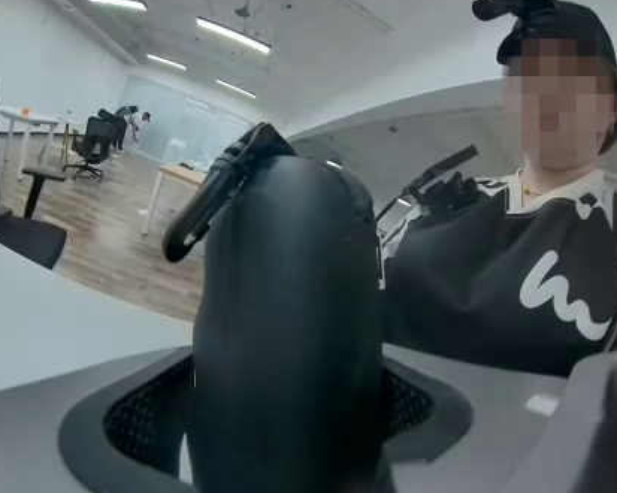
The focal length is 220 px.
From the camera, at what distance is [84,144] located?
7.323 ft

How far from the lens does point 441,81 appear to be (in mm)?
1344

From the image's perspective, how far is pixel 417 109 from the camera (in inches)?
69.32

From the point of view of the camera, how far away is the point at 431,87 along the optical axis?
1.44 metres
